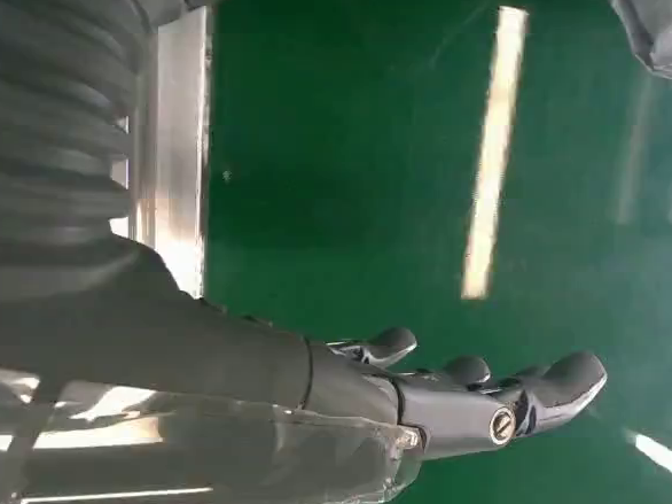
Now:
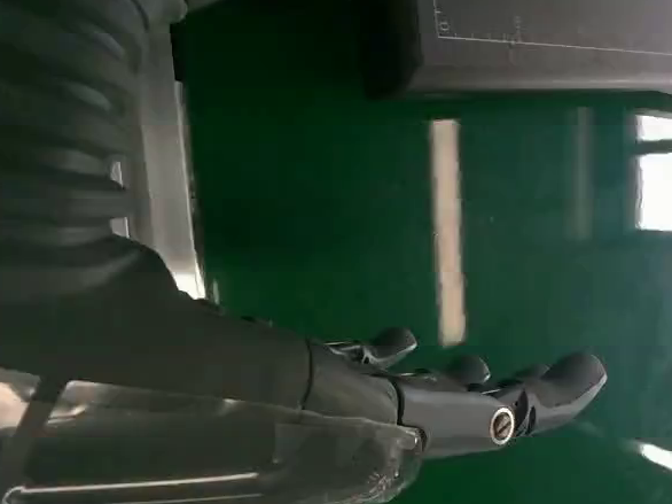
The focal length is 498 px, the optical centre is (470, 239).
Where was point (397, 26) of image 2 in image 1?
out of view
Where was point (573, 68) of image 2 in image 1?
out of view
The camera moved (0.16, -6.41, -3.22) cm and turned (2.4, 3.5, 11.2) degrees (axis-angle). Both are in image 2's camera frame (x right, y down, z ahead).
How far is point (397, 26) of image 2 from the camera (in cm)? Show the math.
Same point in image 1: out of view, so can't triangulate
Depth by eye ≈ 15.3 cm
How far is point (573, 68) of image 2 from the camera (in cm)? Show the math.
Same point in image 1: out of view, so can't triangulate
Depth by eye ≈ 20.1 cm
